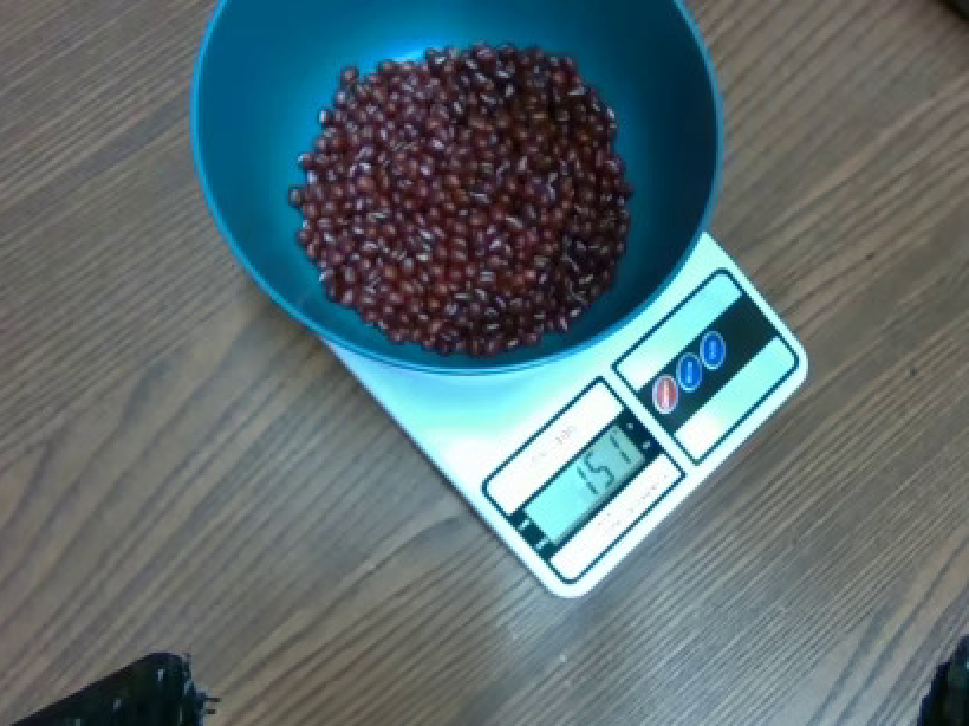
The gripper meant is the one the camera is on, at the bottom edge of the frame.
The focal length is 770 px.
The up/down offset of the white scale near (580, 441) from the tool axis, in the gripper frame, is 71 mm down.
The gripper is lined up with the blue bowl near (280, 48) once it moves 102 mm to the left and 74 mm up.
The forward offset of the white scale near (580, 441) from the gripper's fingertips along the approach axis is 209 mm.
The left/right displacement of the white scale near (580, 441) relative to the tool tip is 2 mm to the right.
